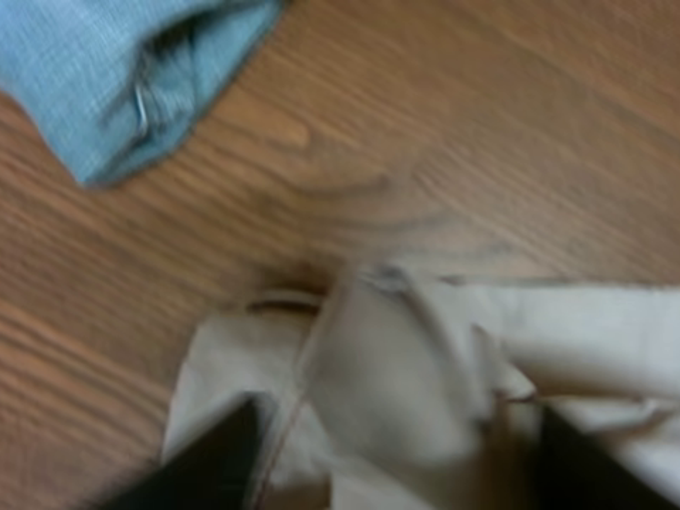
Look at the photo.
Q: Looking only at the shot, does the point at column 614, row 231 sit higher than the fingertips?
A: Yes.
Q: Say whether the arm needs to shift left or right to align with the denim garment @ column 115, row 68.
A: That's left.
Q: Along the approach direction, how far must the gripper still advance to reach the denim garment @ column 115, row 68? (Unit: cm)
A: 8.7 cm ahead.
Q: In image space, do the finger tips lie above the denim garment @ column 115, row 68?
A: No.
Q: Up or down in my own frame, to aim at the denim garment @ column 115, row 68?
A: In the picture, up.
